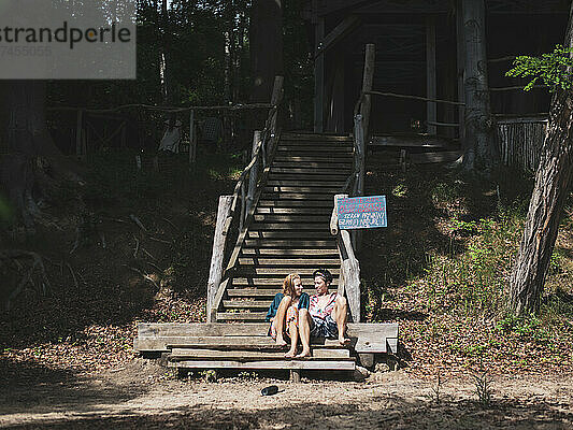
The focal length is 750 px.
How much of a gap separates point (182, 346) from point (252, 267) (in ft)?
9.80

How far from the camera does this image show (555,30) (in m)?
22.5

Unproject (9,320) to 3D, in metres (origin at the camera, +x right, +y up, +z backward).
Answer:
(-4.68, -1.79, -12.65)

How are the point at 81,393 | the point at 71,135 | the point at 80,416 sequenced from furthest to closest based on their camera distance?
the point at 71,135, the point at 81,393, the point at 80,416

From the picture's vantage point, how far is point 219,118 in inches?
1138

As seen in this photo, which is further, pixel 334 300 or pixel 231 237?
pixel 231 237

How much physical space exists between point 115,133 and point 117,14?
10.9 meters

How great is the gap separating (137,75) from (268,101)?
338 inches

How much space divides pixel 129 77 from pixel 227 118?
680 cm

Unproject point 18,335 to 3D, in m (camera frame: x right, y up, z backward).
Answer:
(-4.36, -1.97, -12.21)

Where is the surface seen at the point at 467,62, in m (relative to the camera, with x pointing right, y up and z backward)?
(4.17, 3.51, -17.15)

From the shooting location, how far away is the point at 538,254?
11821mm

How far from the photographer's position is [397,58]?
27.0 meters

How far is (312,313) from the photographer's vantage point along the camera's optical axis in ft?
32.7

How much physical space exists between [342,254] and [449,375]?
2.95 meters

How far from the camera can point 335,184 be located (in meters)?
15.2

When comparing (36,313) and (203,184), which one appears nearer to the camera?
(36,313)

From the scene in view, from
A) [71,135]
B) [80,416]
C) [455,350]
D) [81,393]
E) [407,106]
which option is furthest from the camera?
[407,106]

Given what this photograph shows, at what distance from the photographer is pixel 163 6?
30.7 m

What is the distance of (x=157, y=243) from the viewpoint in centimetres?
1519

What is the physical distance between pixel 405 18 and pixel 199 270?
38.7 ft

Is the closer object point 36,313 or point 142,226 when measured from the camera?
point 36,313

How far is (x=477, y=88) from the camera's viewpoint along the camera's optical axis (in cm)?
1688
